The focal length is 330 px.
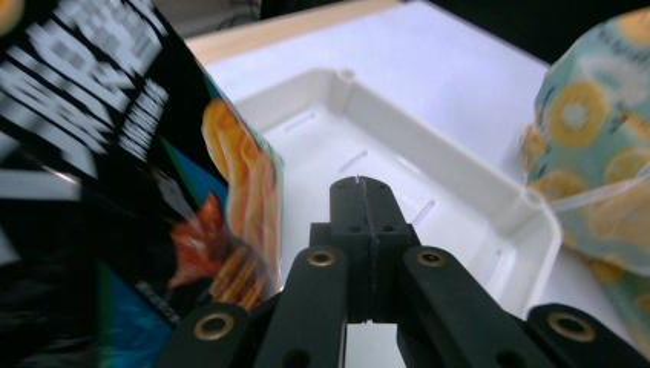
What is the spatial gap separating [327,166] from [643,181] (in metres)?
0.180

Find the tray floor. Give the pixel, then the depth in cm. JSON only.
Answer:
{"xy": [443, 226], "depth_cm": 23.2}

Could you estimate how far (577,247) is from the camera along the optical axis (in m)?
0.217

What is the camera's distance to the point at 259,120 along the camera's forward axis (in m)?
0.245

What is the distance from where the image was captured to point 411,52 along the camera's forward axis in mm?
405

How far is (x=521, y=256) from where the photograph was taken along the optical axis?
0.709 feet

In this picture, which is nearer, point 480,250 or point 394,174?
point 480,250

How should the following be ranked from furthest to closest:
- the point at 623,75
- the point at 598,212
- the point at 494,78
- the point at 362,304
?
the point at 494,78 → the point at 623,75 → the point at 598,212 → the point at 362,304

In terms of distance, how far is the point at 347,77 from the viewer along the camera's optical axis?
0.263 m

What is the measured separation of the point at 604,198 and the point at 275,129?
21.7 centimetres

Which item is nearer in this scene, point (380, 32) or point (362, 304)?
point (362, 304)

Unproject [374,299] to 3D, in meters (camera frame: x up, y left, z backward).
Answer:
(-0.028, -0.012, -0.080)

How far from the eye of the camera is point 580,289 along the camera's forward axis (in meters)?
0.224

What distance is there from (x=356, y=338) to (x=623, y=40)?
10.29 inches

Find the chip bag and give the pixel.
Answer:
[115, 190]

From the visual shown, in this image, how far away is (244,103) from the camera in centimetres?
22.2

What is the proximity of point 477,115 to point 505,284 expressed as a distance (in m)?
0.195

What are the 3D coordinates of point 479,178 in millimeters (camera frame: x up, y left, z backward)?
(3, -109, -233)

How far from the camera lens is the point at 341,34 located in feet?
1.297
